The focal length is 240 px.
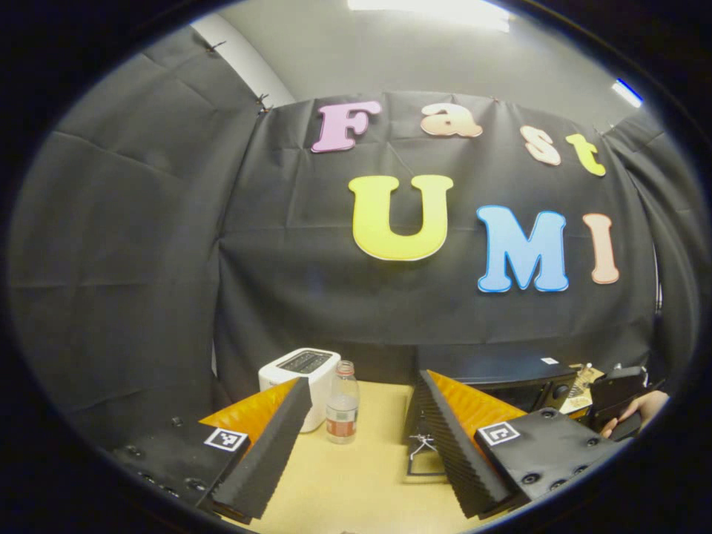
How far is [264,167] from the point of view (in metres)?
0.877

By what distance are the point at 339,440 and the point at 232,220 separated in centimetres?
91.9

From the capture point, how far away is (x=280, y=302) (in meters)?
0.798

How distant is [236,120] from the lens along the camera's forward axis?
0.819 m

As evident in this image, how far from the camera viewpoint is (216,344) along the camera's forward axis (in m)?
0.788

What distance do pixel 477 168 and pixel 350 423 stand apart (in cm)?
96.4

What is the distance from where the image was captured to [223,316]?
782mm

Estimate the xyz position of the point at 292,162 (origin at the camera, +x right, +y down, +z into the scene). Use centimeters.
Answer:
(-26.2, -49.5, 87.1)

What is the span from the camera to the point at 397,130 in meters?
0.813

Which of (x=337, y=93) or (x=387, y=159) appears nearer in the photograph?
(x=387, y=159)

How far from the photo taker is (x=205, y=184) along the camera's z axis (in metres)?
0.700

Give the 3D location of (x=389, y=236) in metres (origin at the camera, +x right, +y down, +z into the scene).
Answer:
(0.108, -0.109, 0.747)

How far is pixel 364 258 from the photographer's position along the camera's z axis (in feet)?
2.495

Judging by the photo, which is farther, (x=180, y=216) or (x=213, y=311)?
(x=213, y=311)

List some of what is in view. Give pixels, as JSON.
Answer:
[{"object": "bright lamp", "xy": [429, 10]}]

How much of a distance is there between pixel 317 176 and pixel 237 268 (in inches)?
19.57

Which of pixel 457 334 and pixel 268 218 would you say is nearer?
pixel 457 334

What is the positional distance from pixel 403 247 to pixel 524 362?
51.3 cm
